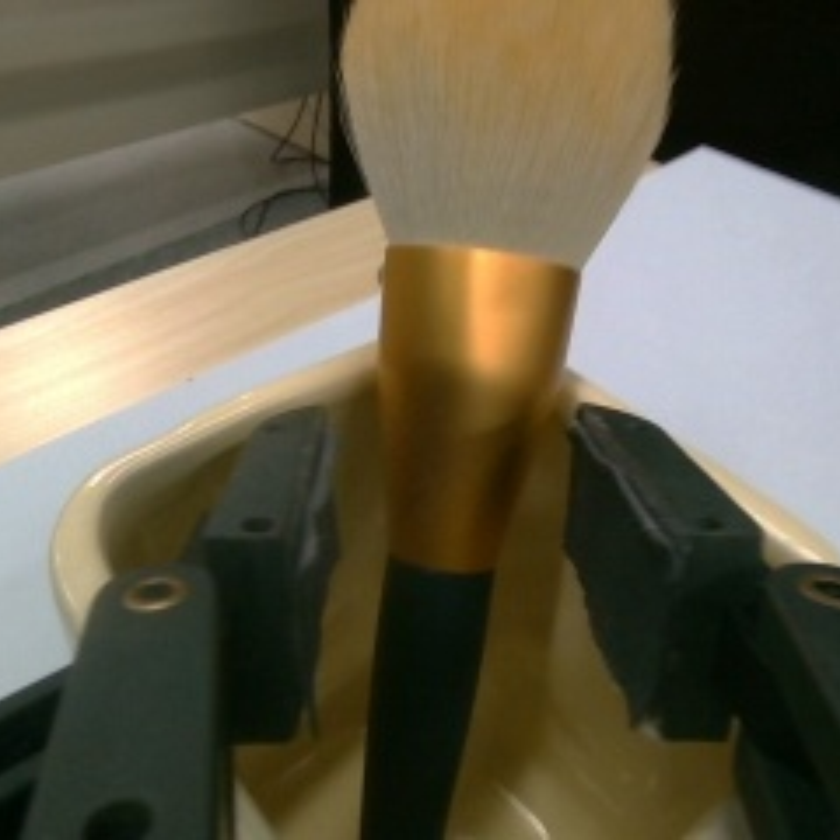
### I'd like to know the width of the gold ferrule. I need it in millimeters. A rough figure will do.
Approx. 19 mm.

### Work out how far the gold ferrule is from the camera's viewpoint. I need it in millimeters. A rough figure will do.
Approx. 84 mm.

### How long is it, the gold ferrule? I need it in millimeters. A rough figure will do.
Approx. 37 mm.

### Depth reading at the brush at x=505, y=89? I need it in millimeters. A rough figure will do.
Approx. 79 mm.

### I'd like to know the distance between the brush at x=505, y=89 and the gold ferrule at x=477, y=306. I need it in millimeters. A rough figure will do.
Approx. 23 mm.

